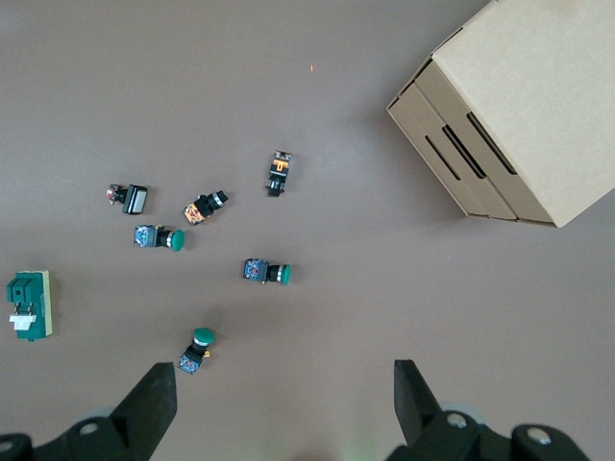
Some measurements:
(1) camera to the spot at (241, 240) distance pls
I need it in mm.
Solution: Its depth is about 673 millimetres.
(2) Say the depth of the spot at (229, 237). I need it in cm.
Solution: About 67.3 centimetres.
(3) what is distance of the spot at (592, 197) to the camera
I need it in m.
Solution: Close to 0.413 metres.
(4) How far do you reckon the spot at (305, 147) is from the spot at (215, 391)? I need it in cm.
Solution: They're about 48.5 centimetres apart.
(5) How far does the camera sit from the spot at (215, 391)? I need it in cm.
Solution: I'd estimate 70.2 centimetres.
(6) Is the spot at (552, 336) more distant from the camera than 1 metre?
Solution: no
